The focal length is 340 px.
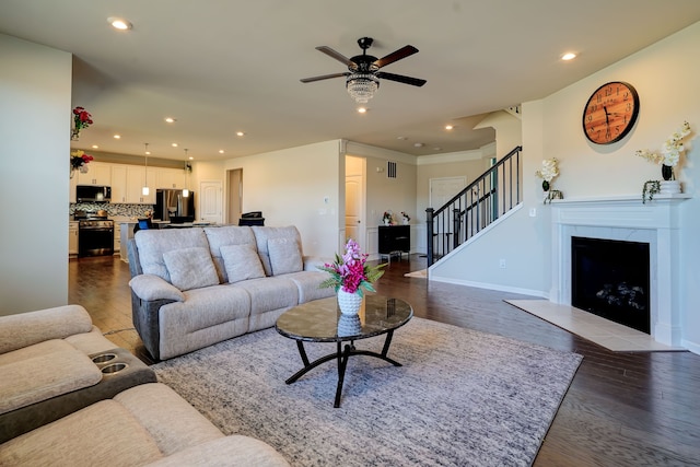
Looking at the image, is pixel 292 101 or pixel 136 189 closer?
pixel 292 101

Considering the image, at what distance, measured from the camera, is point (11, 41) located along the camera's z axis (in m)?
3.10

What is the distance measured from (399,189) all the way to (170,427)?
8.57 meters

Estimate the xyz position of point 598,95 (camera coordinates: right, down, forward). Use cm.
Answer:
(278, -154, 383)

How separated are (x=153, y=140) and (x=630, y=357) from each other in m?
8.69

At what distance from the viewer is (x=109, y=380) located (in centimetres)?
136

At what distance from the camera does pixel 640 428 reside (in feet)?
6.20

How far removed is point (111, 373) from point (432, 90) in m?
4.31

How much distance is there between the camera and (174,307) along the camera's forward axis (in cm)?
272

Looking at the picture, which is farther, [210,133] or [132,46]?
[210,133]

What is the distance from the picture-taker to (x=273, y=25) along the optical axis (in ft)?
9.50

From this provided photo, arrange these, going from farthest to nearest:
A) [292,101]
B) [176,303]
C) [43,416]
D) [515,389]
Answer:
[292,101] → [176,303] → [515,389] → [43,416]

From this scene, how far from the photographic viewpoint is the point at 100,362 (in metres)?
1.53

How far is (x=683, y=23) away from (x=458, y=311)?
335cm

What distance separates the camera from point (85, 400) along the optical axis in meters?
1.26

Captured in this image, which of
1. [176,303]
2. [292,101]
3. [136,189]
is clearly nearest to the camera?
[176,303]

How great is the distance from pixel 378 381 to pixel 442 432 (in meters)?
0.64

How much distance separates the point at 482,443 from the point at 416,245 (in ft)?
26.9

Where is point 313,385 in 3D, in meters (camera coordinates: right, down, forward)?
(-0.25, 1.03, 2.33)

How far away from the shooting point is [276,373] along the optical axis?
2504 mm

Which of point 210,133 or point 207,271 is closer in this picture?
point 207,271

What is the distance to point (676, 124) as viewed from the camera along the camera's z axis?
308 cm

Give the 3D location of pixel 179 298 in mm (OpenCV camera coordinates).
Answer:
(-1377, 522, 2775)
